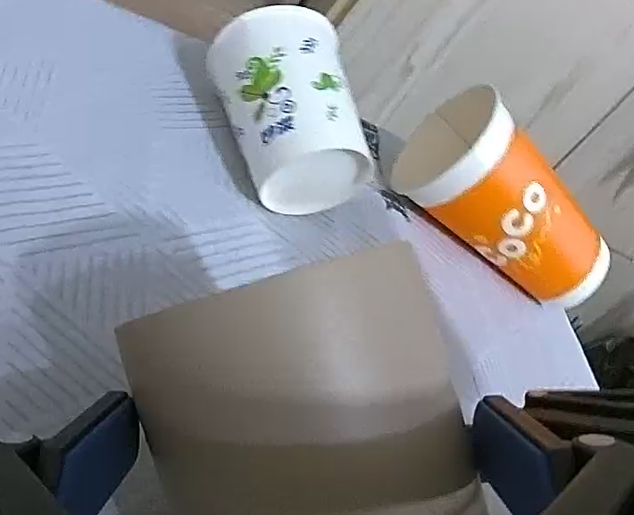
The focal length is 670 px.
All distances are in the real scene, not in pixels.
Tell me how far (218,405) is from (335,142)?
0.174 meters

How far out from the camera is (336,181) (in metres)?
0.298

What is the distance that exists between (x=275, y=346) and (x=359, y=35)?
1.867 feet

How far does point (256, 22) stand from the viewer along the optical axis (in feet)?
0.946

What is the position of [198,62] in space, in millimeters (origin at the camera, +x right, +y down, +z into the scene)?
(-64, -105, 345)

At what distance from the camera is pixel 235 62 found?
0.956 feet

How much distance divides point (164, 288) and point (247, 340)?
0.121m

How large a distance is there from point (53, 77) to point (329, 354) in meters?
0.210

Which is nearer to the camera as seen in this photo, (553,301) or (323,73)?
(323,73)

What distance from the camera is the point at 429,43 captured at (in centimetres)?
65.3

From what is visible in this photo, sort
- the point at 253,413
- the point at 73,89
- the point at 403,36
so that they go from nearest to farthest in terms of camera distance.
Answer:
1. the point at 253,413
2. the point at 73,89
3. the point at 403,36

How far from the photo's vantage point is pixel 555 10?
643mm

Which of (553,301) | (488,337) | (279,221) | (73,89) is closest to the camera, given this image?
(73,89)

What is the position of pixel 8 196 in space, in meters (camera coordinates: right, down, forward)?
(-0.106, -0.021, 0.212)

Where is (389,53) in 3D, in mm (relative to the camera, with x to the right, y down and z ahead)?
(75, -209, 657)

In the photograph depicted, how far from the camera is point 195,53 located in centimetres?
34.8

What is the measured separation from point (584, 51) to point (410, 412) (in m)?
0.688

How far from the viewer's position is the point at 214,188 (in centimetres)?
28.5

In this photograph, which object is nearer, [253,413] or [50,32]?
[253,413]

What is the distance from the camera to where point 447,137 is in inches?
14.49

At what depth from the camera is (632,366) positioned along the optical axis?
120.9cm

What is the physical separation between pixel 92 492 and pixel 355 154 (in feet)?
0.663

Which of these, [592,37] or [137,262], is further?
[592,37]
